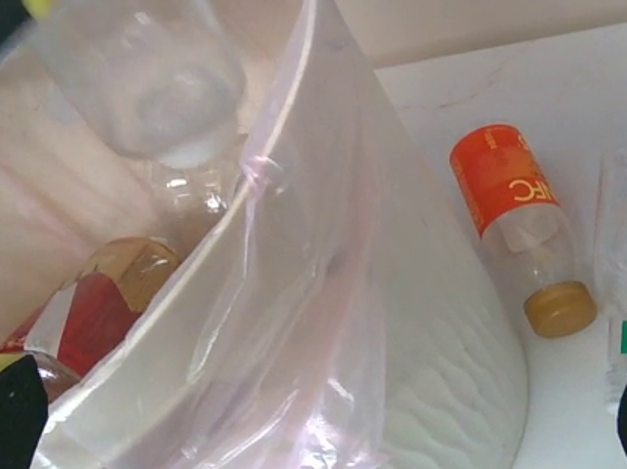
If the lined bin at pixel <417, 415> is the target, which direction of camera turn would correct the aim, left or right?
Answer:
right
Nudging the orange-labelled bottle at pixel <514, 220> so it sits nearer the image's vertical centre line means moving it which way, left or right?
Answer:
left
